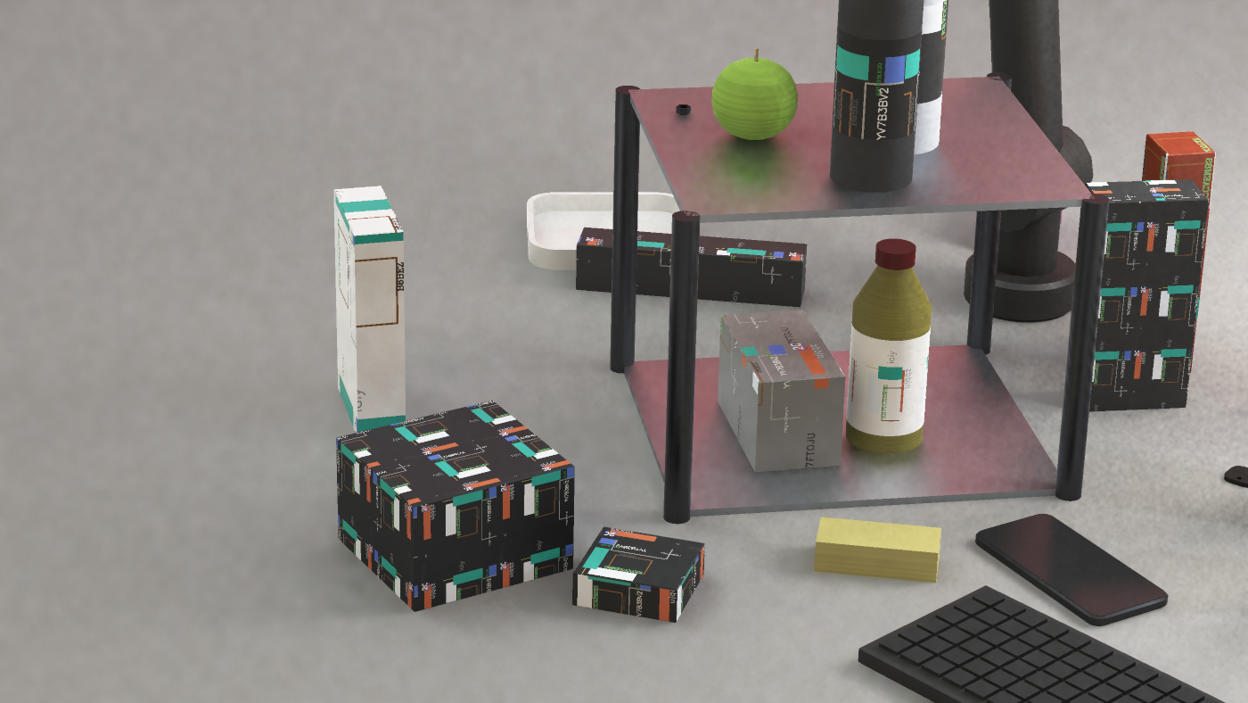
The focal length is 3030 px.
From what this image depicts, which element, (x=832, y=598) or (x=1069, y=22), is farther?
(x=1069, y=22)

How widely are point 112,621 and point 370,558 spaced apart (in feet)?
0.61

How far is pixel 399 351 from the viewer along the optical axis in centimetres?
230.5

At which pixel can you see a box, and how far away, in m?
(781,391), 2.254 m

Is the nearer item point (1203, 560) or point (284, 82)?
point (1203, 560)

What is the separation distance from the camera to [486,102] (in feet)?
9.87

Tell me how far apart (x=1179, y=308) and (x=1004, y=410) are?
159 millimetres

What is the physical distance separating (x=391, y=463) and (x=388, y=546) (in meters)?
0.06

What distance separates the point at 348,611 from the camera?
2.09 m

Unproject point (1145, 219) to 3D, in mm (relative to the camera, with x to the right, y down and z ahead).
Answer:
(402, -102, 2333)

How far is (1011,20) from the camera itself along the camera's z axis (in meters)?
2.47

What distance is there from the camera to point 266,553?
2164mm

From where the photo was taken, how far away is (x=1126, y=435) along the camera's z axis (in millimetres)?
2362

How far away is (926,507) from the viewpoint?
224.8 cm

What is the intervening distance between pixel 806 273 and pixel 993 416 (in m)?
0.32

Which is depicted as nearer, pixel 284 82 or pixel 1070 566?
pixel 1070 566

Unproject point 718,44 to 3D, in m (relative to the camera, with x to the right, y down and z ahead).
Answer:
(0.099, -0.323, 3.179)

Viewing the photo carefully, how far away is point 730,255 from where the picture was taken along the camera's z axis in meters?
2.56
